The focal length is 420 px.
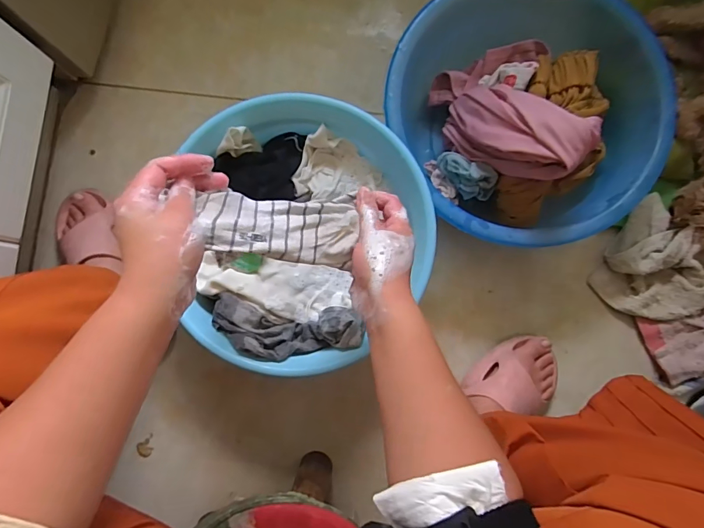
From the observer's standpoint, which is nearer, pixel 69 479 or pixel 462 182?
pixel 69 479

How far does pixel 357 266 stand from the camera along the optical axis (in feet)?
1.19

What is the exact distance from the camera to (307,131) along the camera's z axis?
0.57 meters

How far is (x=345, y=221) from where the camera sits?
376 mm

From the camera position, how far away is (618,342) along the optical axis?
2.106ft

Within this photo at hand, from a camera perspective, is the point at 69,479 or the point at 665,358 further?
the point at 665,358

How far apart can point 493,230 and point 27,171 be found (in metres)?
0.59

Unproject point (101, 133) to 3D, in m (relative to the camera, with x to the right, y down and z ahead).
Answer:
(-0.393, -0.205, 0.654)

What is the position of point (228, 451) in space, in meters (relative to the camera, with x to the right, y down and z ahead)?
(-0.183, 0.278, 0.616)

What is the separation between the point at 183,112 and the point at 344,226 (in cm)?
43.7

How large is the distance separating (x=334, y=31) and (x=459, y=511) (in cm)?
69.4

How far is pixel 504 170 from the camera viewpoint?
1.741ft

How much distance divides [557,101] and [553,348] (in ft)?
1.19

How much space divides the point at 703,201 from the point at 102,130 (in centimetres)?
90.2

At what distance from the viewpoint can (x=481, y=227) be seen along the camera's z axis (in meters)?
0.53

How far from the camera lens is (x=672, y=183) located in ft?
2.09

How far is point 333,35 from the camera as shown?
687 millimetres

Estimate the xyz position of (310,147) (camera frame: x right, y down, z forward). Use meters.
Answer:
(-0.056, -0.159, 0.571)

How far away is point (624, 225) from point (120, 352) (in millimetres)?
685

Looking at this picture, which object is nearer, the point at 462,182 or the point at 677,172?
the point at 462,182

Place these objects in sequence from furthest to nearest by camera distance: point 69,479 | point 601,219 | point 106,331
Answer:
point 601,219
point 106,331
point 69,479

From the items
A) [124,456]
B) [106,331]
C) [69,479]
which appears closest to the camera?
[69,479]

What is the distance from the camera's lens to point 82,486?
0.24 m
